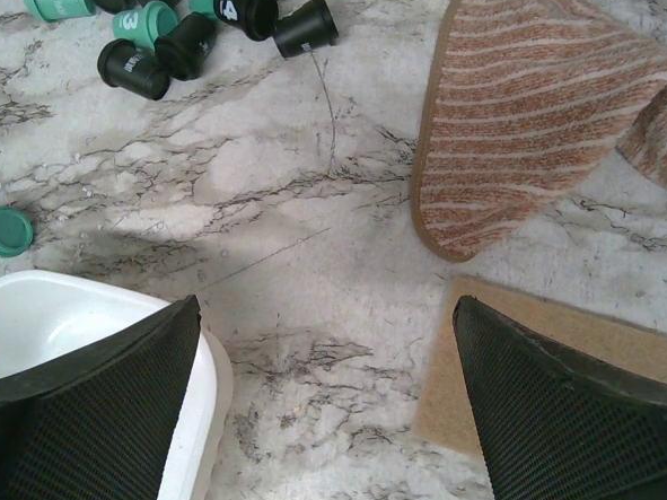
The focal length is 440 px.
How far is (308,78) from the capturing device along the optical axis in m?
0.330

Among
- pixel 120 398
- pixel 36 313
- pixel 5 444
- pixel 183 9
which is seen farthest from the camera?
pixel 183 9

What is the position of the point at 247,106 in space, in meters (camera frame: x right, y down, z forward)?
(-0.064, -0.106, 0.330)

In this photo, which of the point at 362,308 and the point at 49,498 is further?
the point at 362,308

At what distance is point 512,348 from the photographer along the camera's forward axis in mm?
101

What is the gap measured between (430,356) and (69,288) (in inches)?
8.59

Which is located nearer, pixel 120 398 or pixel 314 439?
pixel 120 398

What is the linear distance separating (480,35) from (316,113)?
125 millimetres

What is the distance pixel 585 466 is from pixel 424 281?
0.214 m

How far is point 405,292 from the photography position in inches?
11.26

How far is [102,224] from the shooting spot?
1.051 feet

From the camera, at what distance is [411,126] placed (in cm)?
31.2

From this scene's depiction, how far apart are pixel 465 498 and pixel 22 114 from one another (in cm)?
42.3

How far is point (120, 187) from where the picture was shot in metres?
0.326

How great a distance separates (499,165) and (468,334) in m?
0.176

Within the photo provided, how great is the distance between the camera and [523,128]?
0.274 meters

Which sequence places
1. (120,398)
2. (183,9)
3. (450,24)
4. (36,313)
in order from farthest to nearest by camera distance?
(183,9), (450,24), (36,313), (120,398)

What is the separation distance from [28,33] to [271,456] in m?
0.389

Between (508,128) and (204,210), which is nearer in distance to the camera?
(508,128)

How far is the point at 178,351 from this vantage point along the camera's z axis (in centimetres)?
12.9

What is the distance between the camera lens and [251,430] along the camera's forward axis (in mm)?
276

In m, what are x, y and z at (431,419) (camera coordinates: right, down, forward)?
(0.058, 0.099, 0.258)

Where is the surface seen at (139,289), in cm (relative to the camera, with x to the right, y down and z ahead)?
(-13.4, 2.7, 30.5)
